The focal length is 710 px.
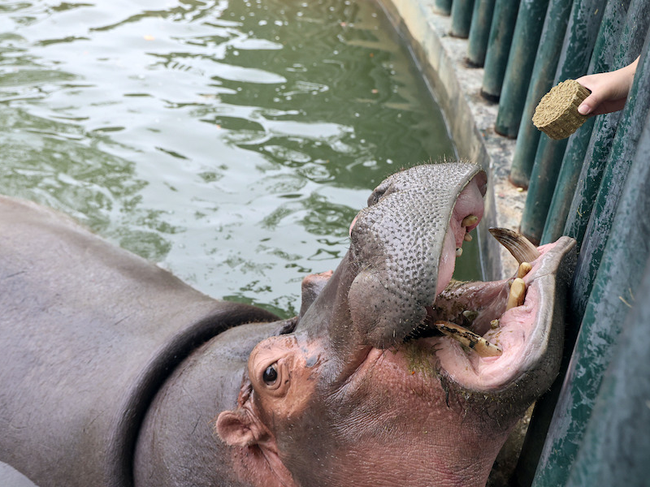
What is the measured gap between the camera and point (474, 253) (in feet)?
16.3

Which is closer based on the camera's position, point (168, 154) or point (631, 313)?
point (631, 313)

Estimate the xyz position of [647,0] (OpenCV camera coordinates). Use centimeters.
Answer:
(86, -65, 190)

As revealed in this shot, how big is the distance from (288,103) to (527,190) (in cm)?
327

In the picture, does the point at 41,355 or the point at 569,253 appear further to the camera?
the point at 41,355

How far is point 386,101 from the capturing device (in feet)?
22.6

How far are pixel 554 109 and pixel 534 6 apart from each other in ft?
8.48

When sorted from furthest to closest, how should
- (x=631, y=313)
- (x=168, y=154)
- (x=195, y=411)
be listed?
(x=168, y=154) > (x=195, y=411) > (x=631, y=313)

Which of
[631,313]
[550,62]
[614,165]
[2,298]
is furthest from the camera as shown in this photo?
[550,62]

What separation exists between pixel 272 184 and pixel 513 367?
4126 millimetres

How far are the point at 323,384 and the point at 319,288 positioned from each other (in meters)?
0.50

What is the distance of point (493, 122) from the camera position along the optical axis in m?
5.25

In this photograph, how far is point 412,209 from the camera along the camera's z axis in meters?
1.81

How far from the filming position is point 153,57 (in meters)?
7.75

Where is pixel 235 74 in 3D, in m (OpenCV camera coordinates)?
(-0.94, -1.77, 7.41)

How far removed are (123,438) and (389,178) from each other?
1.53 m

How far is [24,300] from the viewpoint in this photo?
3.18 m

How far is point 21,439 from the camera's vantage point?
291 cm

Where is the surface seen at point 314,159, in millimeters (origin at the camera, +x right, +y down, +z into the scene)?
(-86, -712, 6004)

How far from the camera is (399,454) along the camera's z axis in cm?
205

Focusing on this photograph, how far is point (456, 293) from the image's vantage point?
2.18m

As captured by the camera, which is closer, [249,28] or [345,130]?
[345,130]

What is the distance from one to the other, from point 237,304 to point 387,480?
1.38 m
